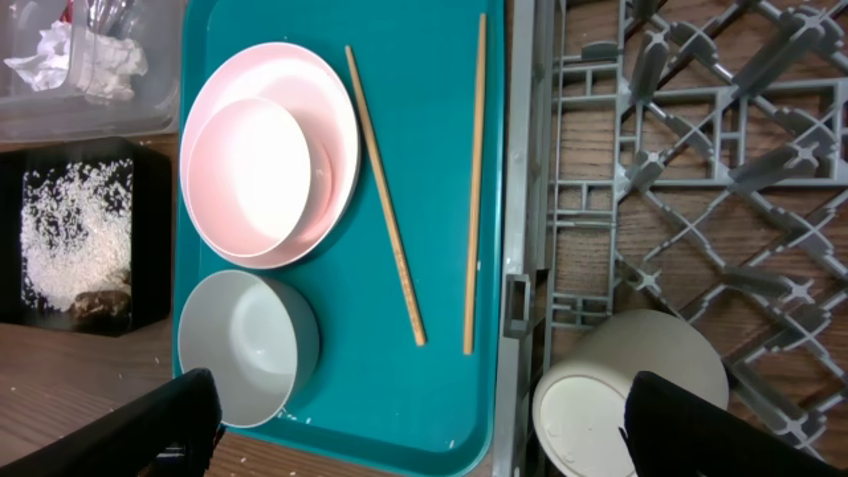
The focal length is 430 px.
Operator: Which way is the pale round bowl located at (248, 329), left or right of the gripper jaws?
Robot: Left.
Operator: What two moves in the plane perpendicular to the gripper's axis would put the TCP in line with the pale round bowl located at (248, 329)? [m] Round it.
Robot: 0.15 meters left, then 0.16 meters down.
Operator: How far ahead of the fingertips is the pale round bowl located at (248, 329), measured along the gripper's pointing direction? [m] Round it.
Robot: About 0.24 meters.
